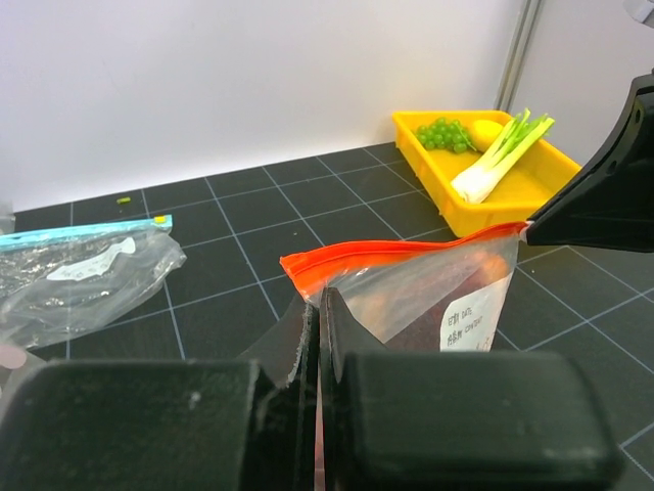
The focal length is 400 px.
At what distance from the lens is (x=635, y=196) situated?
0.805 feet

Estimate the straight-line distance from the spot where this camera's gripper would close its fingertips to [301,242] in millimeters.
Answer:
407

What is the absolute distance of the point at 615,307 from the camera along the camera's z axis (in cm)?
47.1

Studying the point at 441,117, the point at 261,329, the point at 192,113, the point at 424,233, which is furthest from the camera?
the point at 441,117

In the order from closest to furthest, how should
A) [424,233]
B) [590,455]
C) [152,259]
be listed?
[590,455] < [152,259] < [424,233]

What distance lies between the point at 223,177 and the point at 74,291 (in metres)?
0.321

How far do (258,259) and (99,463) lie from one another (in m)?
0.499

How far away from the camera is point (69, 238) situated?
0.497 metres

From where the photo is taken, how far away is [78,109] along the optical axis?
574mm

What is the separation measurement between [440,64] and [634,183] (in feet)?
2.163

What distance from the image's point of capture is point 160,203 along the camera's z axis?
62.2 cm

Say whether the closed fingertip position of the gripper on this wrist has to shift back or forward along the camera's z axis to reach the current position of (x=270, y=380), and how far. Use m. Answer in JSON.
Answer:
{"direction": "back", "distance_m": 0.107}

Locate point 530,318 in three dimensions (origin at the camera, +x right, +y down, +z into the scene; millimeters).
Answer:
(230, 80, 452)

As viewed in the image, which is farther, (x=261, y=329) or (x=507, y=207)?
(x=507, y=207)

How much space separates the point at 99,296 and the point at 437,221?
459mm

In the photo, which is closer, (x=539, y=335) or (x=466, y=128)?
(x=539, y=335)

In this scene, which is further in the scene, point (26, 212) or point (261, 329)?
point (26, 212)

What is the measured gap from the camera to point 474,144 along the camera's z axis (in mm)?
797

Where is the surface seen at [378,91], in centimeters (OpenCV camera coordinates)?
(9.8, -30.3, 77.8)

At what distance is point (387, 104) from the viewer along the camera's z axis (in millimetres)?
805

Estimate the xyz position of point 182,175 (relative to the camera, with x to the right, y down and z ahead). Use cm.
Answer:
(-25.0, -12.4, 68.7)

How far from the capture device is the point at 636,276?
1.696ft

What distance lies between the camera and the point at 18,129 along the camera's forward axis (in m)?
0.555

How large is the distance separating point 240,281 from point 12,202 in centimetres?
40.7

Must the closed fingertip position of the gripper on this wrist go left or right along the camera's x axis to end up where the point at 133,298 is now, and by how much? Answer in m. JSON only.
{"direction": "left", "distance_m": 0.207}

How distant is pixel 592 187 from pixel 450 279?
12.5 centimetres

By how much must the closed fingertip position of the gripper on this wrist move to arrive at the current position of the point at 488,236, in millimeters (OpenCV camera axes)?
(107, -25, 109)
